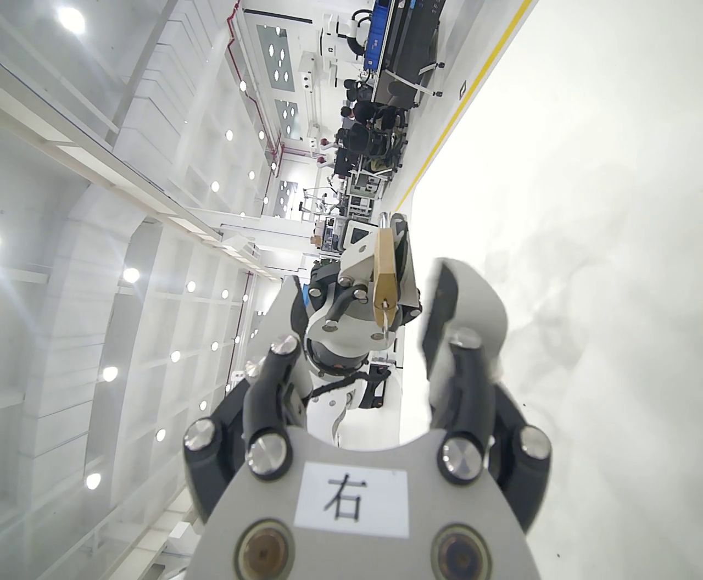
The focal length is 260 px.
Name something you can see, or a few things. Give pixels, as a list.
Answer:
- key [388,323]
- brass lock [384,269]

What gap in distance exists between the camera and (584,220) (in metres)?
0.205

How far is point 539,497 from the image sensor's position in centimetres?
7.0

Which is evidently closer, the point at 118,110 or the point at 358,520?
the point at 358,520

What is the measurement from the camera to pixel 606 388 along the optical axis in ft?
0.561

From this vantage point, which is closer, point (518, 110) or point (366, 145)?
point (518, 110)

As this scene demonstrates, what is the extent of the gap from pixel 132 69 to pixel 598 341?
5567mm

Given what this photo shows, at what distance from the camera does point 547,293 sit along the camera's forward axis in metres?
0.237

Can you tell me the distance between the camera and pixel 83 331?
3.378 m

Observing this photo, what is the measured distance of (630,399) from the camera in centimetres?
15.4

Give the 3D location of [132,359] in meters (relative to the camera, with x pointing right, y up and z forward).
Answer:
(-3.828, -1.398, 4.188)

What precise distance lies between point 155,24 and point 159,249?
3469 millimetres

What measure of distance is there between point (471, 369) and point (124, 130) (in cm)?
511.6

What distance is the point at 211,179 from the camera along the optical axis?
17.891ft

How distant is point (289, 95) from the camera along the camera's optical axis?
20.356ft

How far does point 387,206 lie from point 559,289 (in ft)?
16.896

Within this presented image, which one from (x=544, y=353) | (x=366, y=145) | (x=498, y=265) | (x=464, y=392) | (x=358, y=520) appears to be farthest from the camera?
(x=366, y=145)

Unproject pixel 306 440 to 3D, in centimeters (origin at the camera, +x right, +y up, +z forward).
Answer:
(-1.5, -4.7, 7.3)
